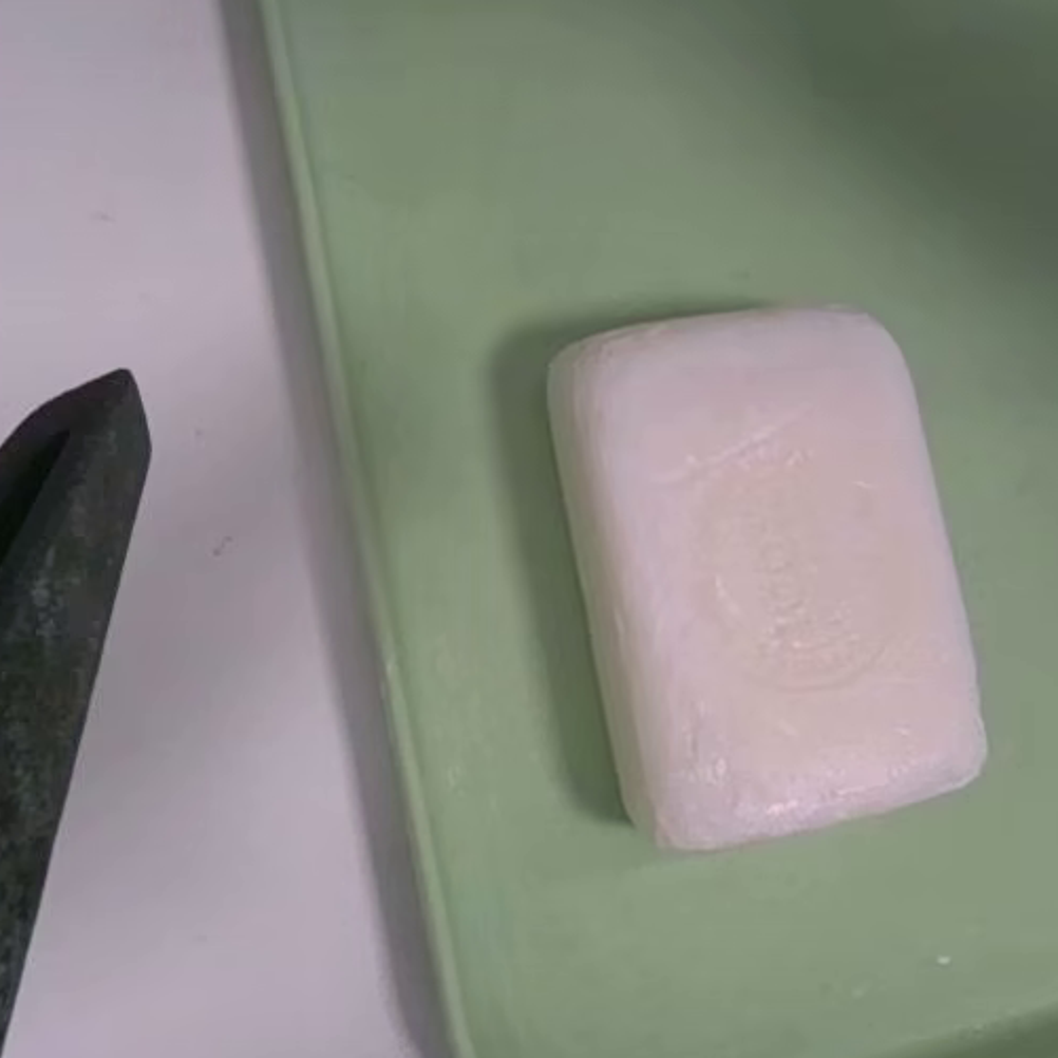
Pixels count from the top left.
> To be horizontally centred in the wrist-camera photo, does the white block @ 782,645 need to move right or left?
left
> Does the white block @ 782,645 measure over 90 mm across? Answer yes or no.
no
